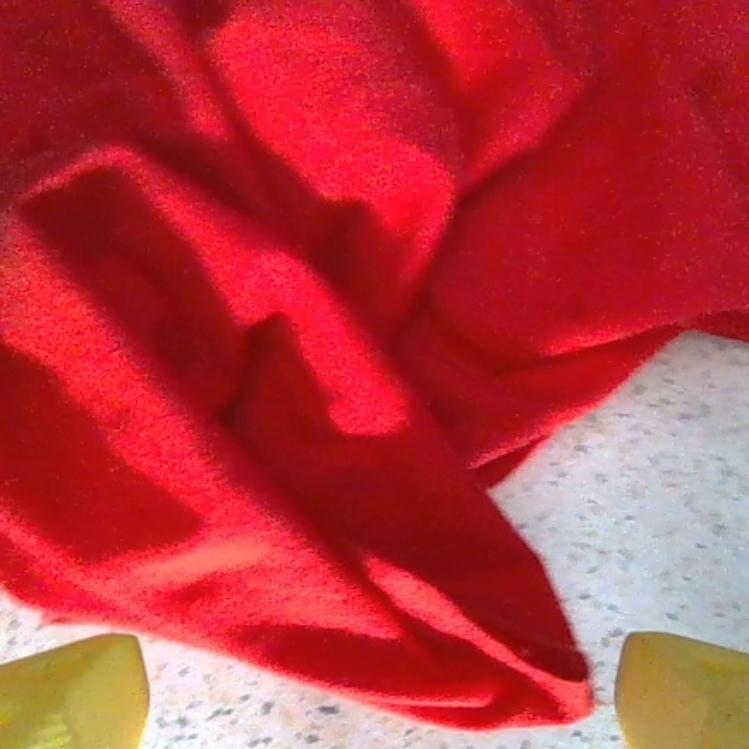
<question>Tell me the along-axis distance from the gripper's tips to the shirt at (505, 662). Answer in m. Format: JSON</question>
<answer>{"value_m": 0.049}</answer>
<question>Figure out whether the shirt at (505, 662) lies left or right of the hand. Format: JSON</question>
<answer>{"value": "right"}</answer>
